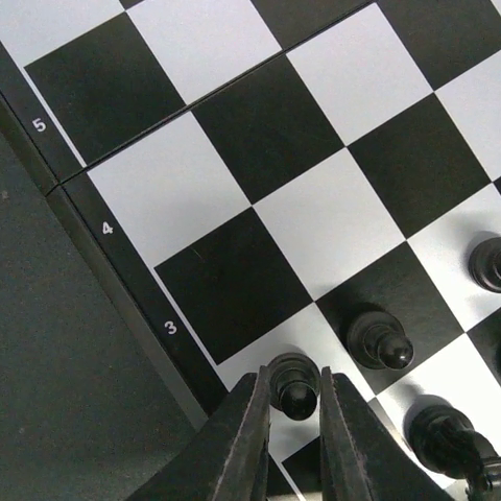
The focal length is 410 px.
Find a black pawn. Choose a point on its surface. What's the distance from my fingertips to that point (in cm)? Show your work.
Where the fingertips would meet: pixel (296, 394), depth: about 9.6 cm
Black pawn: pixel (293, 370), depth: about 10.6 cm
Ahead = object depth - fingertip depth = 10.6 - 9.6 = 1.0 cm
Right of the fingertips: about -0.1 cm
Down from the fingertips: about -0.3 cm
Distance = sqrt(ahead^2 + right^2 + down^2) = sqrt(1.0^2 + (-0.1)^2 + (-0.3)^2) = 1.0 cm
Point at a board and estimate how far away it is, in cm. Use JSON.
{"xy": [219, 188], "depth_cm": 11.2}
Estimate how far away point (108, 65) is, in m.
0.111
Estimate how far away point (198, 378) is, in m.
0.109
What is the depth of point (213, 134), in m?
0.113
